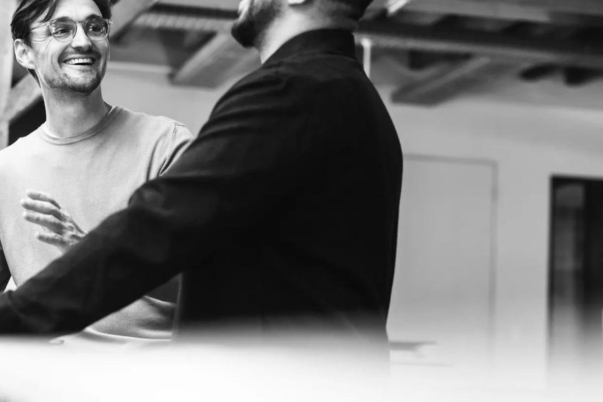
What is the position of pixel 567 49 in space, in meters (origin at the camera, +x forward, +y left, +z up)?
(6.23, -1.51, 0.86)

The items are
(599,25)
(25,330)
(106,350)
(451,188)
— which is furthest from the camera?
(451,188)

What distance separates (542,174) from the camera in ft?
28.6

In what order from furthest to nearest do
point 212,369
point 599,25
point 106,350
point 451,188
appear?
point 451,188, point 599,25, point 106,350, point 212,369

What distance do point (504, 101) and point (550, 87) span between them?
36cm

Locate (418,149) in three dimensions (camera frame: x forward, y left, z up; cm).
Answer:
(843, -90, 40)

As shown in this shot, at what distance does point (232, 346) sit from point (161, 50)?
6.40 metres

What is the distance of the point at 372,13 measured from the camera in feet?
19.2

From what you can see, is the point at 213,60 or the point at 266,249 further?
the point at 213,60

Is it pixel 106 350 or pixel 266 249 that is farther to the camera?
pixel 106 350

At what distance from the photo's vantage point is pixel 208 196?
130 cm

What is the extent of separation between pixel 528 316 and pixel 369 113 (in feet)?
24.2

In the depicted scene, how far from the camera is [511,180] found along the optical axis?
862 cm

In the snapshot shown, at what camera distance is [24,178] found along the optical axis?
6.87ft

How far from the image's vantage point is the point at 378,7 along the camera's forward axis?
5562 millimetres

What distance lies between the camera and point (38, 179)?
209 cm

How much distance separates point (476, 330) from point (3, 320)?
7296mm

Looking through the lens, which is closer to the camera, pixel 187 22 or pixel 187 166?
pixel 187 166

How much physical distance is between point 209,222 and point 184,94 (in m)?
6.72

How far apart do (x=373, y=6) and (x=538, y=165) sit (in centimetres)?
363

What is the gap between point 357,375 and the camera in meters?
1.21

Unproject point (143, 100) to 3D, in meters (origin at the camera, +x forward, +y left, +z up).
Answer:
(7.83, 1.15, 0.73)

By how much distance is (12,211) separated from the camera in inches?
82.0
